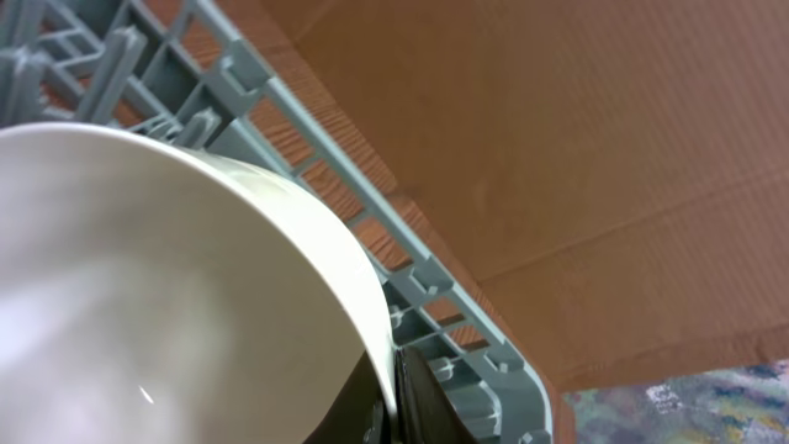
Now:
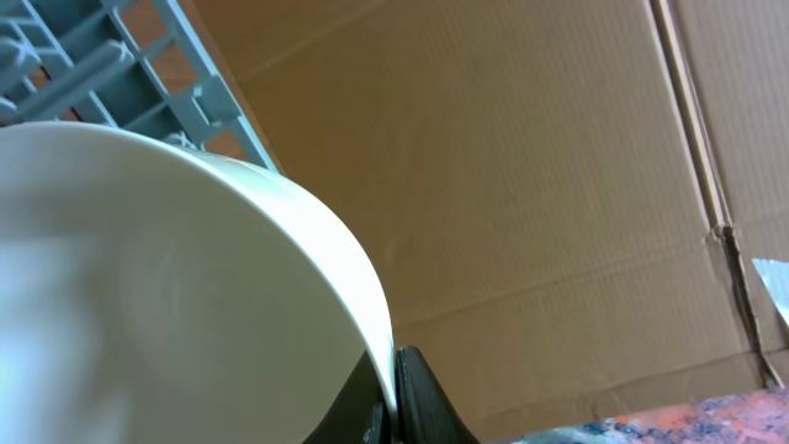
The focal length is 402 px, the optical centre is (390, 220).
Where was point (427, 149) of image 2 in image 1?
[502, 71]
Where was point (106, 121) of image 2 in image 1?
[159, 112]
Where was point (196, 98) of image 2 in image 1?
[227, 68]
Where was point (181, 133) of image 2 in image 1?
[218, 111]
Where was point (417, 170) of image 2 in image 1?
[495, 98]
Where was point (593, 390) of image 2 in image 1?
[757, 327]
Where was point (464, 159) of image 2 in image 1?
[549, 73]
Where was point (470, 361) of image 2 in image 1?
[588, 303]
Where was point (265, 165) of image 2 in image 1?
[308, 125]
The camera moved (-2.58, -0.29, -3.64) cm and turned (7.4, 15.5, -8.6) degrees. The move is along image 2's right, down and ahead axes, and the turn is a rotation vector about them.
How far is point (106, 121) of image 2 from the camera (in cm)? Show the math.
In image 1: (159, 112)
Lens distortion: small
With the camera's turn undone = (159, 112) rotated by (-7.4, -15.5, 8.6) degrees = (17, 101)
Parallax in x = 17 - 106 = -89 px
Pixels from centre = 17 - 390 = -373 px
Depth = (focal length · move right - pixels from centre · move ahead) / parallax = (402 · (-2.58) - (-373) · (-3.64)) / (-89) = (-1037.16 - 1357.72) / (-89) = -2394.88 / (-89) = 26.9 cm
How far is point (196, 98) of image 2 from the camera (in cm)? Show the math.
In image 1: (227, 68)
Lens distortion: small
With the camera's turn undone = (227, 68) rotated by (-7.4, -15.5, 8.6) degrees = (119, 73)
Parallax in x = 119 - 196 = -77 px
Pixels from centre = 119 - 390 = -271 px
Depth = (focal length · move right - pixels from centre · move ahead) / parallax = (402 · (-2.58) - (-271) · (-3.64)) / (-77) = (-1037.16 - 986.44) / (-77) = -2023.6 / (-77) = 26.3 cm
